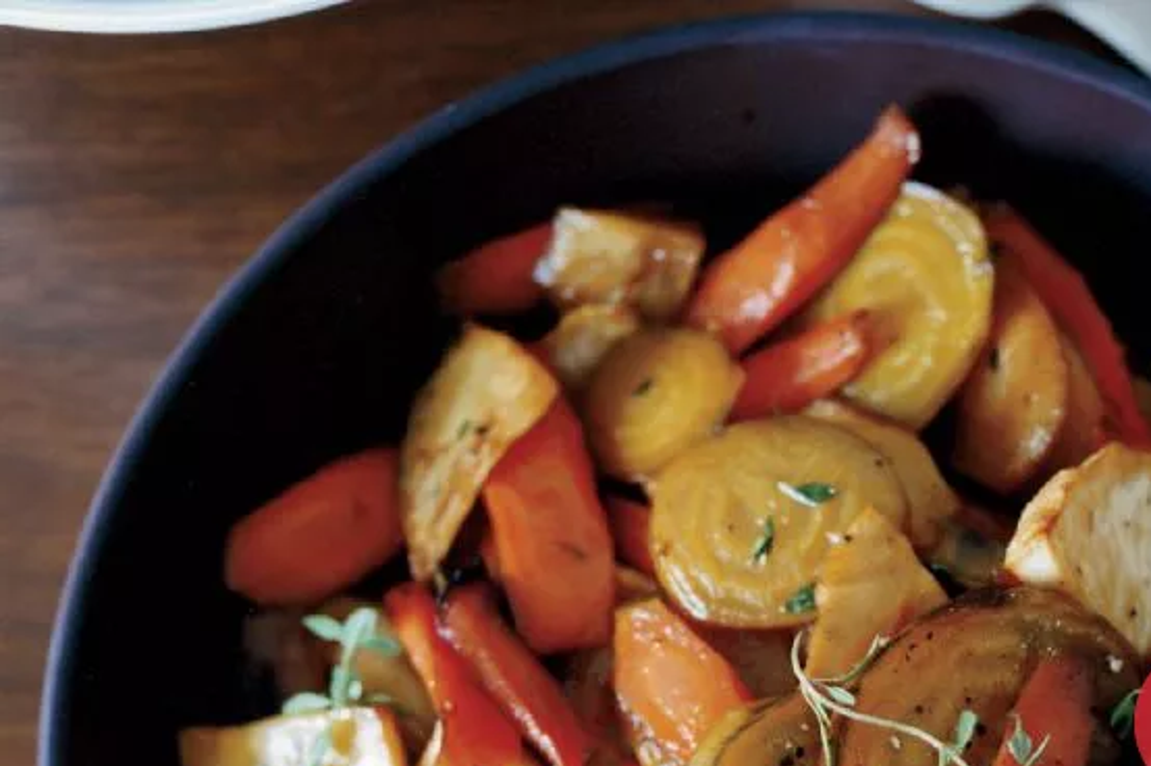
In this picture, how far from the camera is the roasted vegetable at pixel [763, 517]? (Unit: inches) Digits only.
17.2
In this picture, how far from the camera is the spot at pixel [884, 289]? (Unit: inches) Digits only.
18.1
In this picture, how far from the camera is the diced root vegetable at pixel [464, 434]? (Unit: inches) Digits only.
17.5
